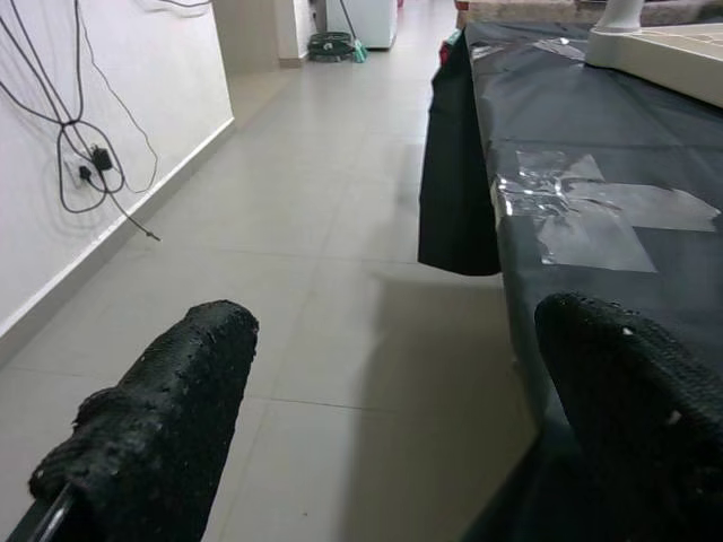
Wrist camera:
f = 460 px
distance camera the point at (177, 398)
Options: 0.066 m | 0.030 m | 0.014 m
0.066 m
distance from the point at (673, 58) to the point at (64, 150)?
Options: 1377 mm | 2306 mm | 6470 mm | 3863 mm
1377 mm
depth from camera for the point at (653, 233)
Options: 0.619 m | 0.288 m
0.288 m
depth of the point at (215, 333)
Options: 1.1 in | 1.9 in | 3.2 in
3.2 in
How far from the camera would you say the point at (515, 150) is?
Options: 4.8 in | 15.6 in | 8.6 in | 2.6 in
15.6 in
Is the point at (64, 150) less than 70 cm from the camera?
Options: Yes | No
No
